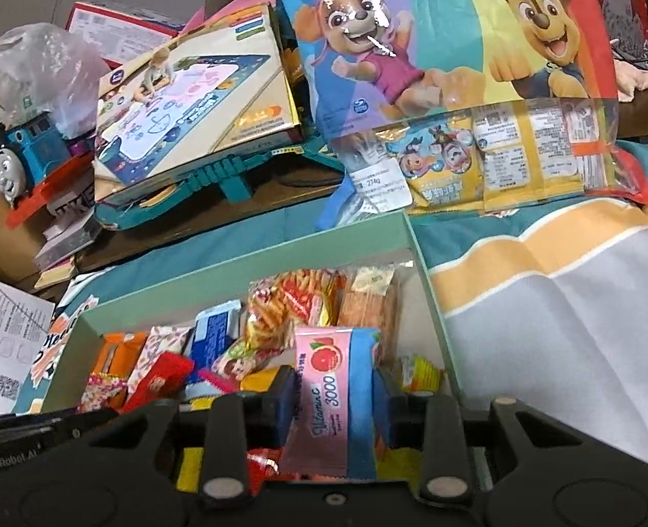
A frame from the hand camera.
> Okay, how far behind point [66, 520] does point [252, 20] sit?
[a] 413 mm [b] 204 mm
[a]
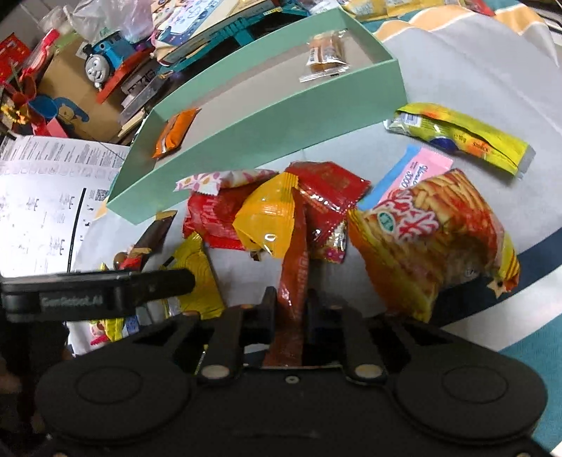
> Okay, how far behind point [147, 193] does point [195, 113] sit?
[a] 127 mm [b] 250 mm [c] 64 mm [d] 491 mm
[a]
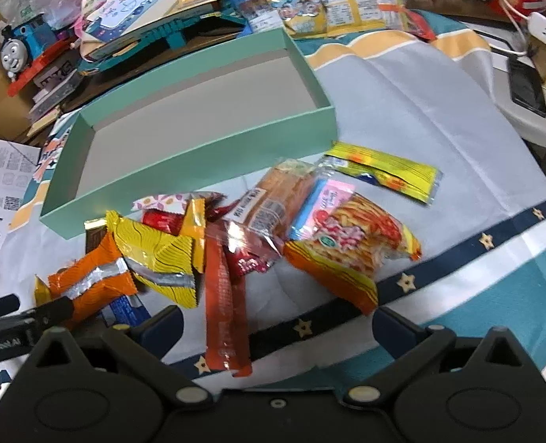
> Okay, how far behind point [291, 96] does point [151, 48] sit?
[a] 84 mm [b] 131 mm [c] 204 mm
[c]
